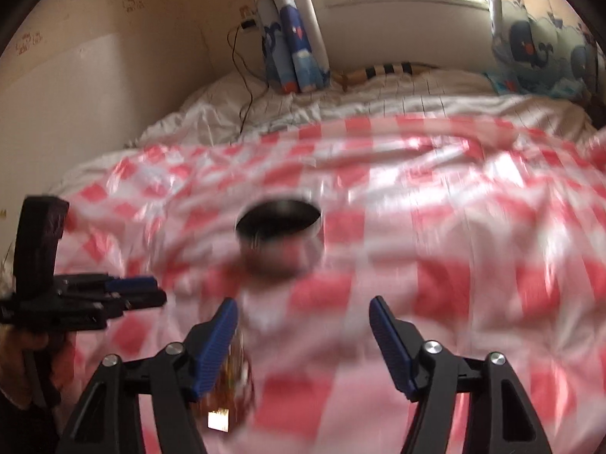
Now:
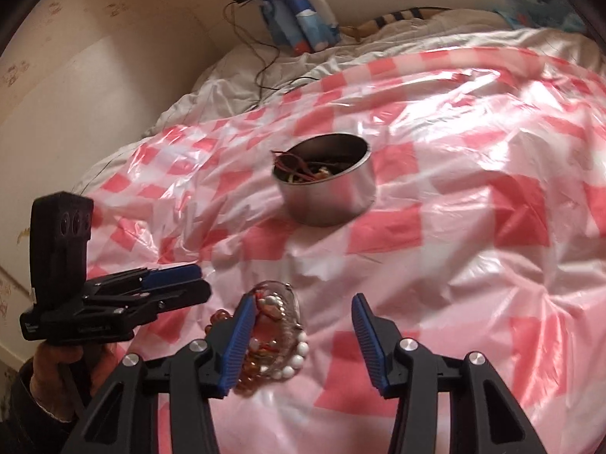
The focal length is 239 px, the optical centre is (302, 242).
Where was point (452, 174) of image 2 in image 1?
[389, 250]
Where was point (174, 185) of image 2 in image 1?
[146, 208]
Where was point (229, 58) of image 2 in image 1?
[221, 85]
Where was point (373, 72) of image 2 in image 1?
[348, 129]
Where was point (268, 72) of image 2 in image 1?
[253, 107]
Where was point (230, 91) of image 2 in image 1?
[215, 120]
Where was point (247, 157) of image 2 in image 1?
[217, 197]
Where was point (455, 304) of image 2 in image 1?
[369, 361]
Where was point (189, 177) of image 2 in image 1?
[162, 202]
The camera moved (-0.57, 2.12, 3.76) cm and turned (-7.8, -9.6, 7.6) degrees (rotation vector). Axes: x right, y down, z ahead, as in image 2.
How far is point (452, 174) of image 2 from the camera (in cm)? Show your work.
Match in image 1: (389, 250)
Lens distortion: too large to triangulate
Depth by eye ~ 16.0 cm
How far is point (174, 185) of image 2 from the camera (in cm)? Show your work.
Match in image 1: (146, 208)
Lens distortion: too large to triangulate
Depth by eye ~ 41.3 cm
